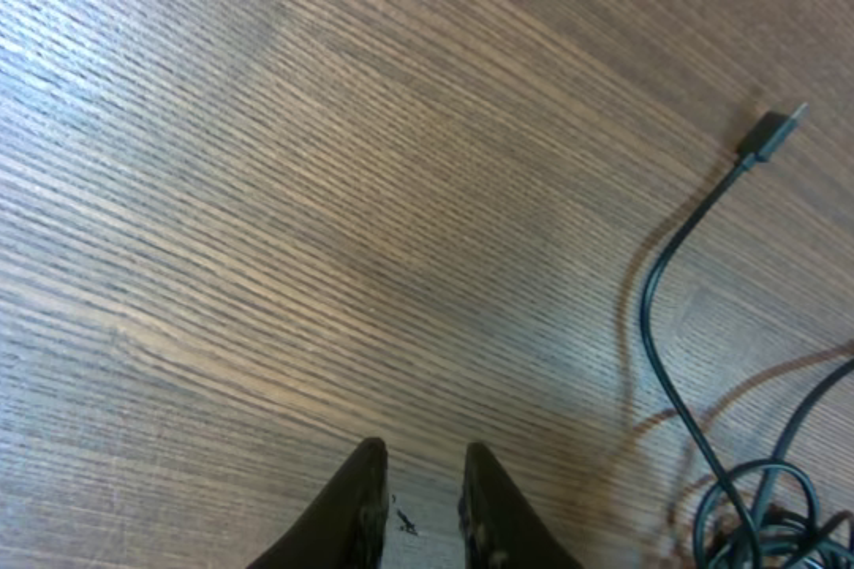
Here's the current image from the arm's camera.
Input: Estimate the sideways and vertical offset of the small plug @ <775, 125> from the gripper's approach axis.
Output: Move 0.120 m right and 0.045 m up.
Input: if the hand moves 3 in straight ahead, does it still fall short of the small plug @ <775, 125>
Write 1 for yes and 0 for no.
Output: 1
